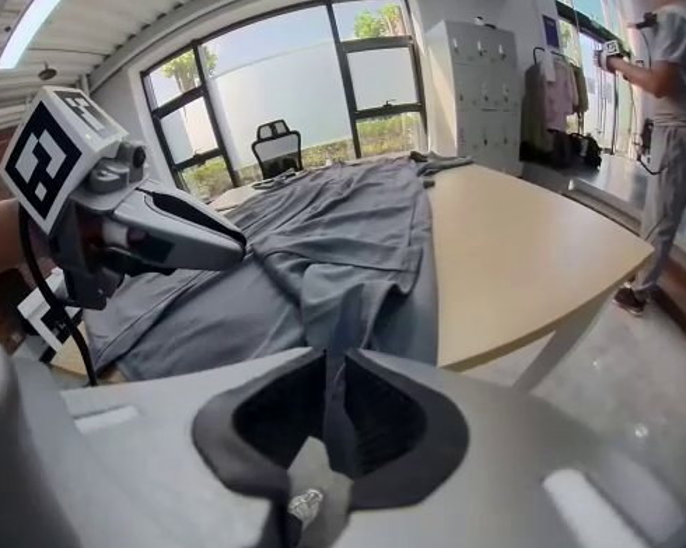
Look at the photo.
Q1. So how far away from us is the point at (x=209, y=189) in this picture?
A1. 2.53 meters

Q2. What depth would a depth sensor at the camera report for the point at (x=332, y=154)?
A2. 2.41 meters

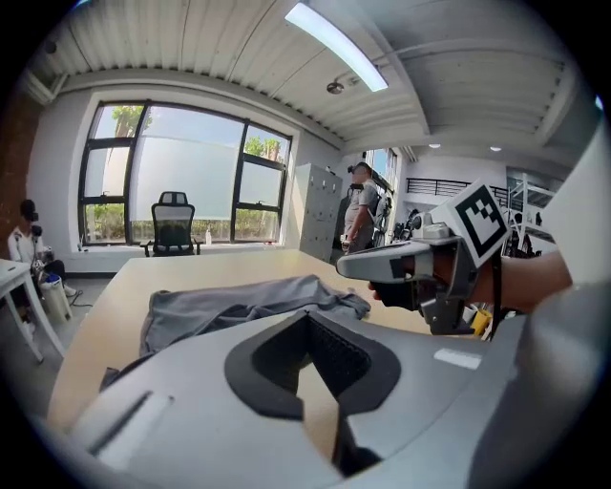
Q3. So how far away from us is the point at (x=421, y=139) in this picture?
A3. 1.71 meters

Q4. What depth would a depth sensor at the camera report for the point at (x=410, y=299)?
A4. 0.16 meters

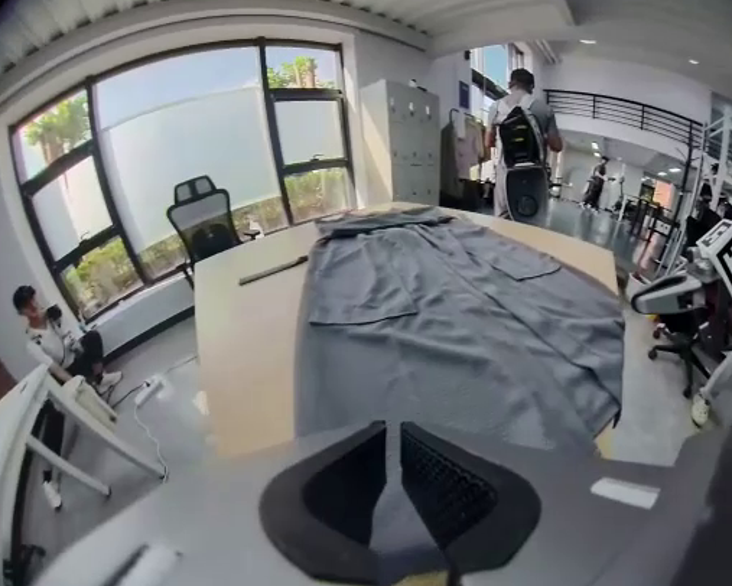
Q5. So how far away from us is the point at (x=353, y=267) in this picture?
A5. 0.43 meters

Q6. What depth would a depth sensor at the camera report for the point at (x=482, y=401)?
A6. 0.16 meters

